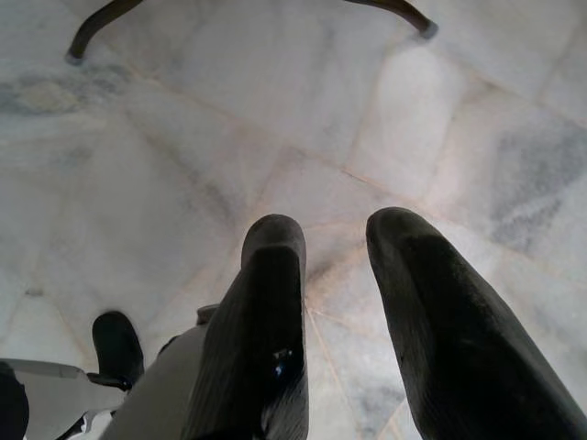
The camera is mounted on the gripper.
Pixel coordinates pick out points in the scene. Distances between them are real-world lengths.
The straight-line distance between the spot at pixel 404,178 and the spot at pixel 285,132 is 22.6 cm.
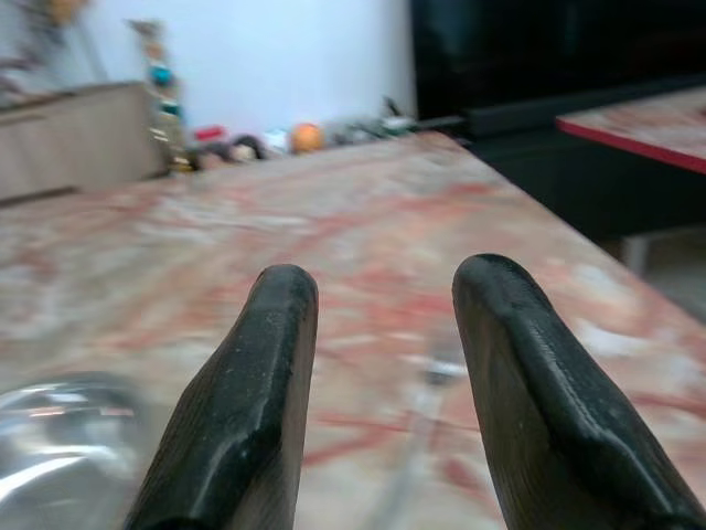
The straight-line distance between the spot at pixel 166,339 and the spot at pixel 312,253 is 17.2 cm.
